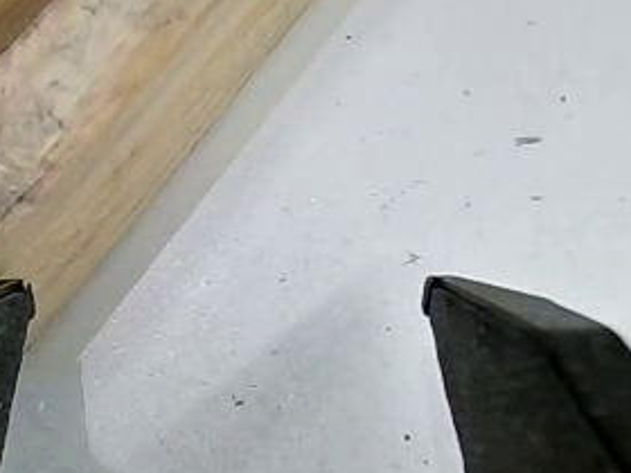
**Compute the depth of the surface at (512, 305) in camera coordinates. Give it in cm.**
Approximately 8.9 centimeters

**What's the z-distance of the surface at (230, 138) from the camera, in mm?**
Approximately 118 millimeters

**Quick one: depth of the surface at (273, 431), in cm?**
Approximately 10.3 centimeters

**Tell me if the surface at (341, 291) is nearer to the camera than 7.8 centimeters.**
No

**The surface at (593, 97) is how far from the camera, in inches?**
Approximately 5.0 inches

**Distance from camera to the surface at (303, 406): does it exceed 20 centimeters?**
No

